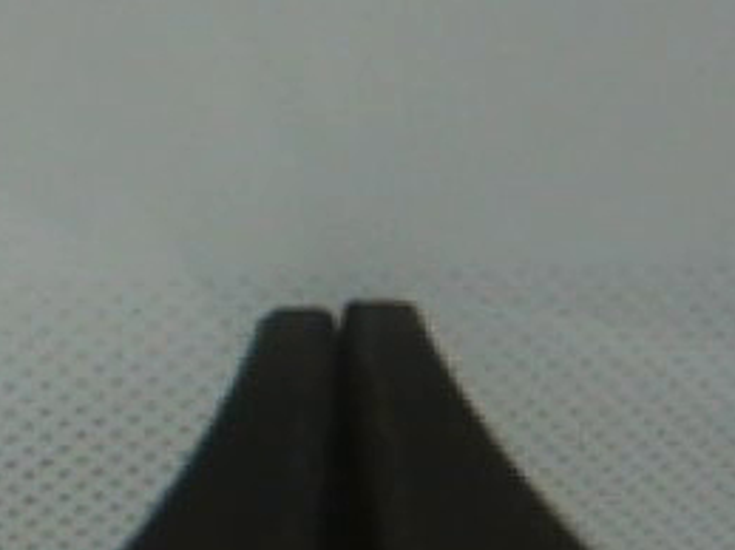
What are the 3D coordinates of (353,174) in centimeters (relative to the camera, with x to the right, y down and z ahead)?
(-0.1, -0.8, 11.9)

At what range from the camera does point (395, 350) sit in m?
0.109

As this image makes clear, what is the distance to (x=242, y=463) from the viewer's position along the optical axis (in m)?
0.094

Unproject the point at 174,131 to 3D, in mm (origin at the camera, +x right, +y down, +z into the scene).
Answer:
(-16, -12, 116)

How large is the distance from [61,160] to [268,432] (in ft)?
0.109

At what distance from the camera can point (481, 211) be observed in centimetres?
12.2

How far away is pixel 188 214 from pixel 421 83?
23 millimetres

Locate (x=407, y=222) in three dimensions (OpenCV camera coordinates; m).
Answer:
(0.003, -0.005, 0.122)

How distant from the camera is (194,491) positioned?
0.299 ft

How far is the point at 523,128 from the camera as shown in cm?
11.8

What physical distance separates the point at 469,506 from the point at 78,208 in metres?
0.047

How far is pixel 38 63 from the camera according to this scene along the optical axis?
111 mm

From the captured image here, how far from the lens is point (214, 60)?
11.2cm

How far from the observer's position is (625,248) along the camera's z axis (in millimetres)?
125

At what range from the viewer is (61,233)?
0.120 meters
